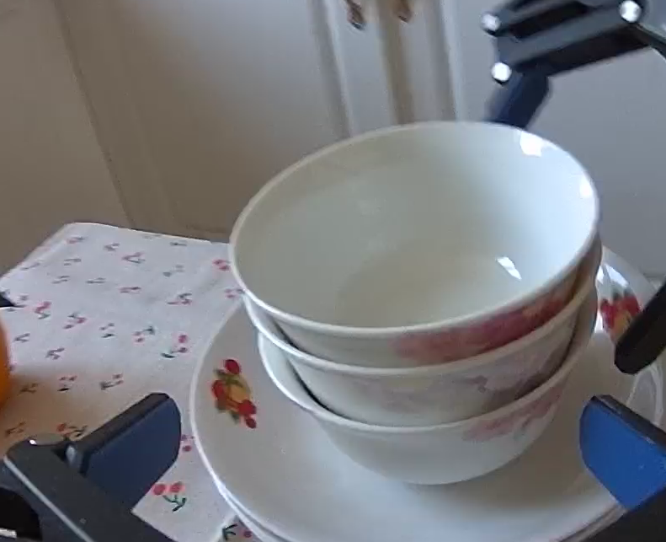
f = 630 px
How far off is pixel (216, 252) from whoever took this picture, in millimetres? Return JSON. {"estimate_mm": 407}
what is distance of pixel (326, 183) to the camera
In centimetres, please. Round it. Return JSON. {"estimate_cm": 22}
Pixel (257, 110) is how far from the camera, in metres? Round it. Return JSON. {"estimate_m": 0.94}
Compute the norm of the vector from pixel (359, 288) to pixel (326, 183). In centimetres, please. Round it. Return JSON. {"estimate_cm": 4}
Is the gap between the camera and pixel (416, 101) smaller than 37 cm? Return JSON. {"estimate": false}
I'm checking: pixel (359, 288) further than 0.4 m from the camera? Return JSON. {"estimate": false}
